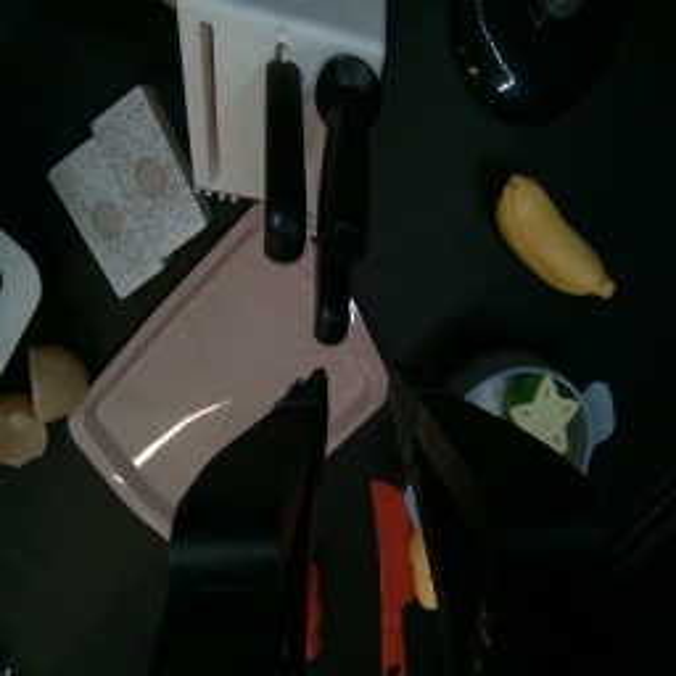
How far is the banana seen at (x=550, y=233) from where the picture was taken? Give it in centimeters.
The depth is 27.0 centimeters.
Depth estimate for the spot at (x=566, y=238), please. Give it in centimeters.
The depth is 27.2 centimeters.
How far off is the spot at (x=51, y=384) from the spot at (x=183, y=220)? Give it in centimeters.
Best guess: 13.2 centimeters.
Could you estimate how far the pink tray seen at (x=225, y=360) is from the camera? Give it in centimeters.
Estimated at 31.7 centimeters.
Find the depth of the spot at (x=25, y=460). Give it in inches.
Somewhere near 12.2 inches.
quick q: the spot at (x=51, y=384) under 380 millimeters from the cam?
yes
